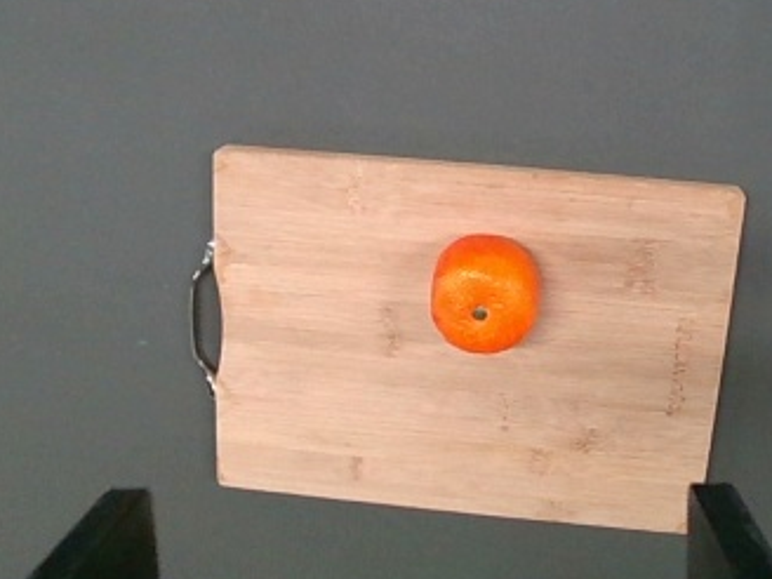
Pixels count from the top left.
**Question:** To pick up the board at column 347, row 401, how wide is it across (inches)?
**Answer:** 12.9 inches.

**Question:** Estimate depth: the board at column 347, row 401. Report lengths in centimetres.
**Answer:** 60.8 centimetres.

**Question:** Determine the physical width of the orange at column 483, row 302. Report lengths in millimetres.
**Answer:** 63 millimetres.

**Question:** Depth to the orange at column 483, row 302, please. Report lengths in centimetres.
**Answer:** 52.5 centimetres.

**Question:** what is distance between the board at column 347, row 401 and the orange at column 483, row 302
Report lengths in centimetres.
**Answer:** 14.4 centimetres.

